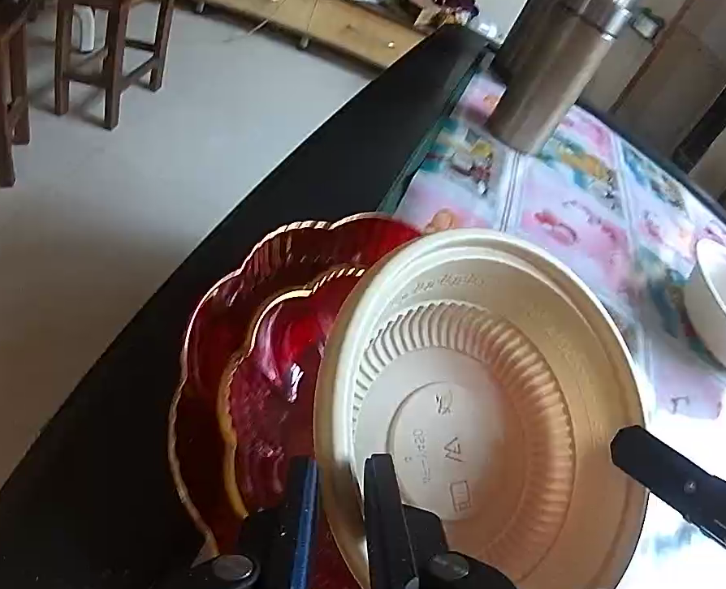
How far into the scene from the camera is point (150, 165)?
1.315 meters

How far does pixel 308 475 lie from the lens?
10.8cm

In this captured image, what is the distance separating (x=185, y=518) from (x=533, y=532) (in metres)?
0.135

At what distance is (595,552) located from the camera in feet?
0.522

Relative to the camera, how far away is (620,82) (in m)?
2.032

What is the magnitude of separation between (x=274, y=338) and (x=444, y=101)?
0.374m

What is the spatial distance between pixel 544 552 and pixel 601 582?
0.027 meters

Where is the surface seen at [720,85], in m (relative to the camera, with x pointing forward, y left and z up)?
(1.674, -1.601, 0.972)

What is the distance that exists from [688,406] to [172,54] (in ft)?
6.664

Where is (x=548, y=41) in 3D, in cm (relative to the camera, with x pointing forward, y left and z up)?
(39.5, -17.0, 23.4)

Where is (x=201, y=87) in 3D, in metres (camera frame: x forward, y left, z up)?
(1.650, 0.573, 0.767)

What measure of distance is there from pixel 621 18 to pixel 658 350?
0.297 metres

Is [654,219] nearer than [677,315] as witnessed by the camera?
No

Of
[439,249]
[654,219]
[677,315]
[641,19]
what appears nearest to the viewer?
[439,249]

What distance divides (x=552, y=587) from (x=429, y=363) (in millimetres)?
100

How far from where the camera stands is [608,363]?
18.8cm

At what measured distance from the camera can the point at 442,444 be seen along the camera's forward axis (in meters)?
0.180

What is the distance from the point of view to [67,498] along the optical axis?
152 mm

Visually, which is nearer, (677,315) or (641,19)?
(677,315)

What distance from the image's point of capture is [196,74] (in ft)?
5.571

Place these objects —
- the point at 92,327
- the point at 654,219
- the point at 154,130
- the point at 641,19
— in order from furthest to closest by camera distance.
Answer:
the point at 641,19
the point at 154,130
the point at 92,327
the point at 654,219

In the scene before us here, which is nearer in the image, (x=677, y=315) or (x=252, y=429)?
(x=252, y=429)

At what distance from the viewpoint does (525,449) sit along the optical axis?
0.624 ft
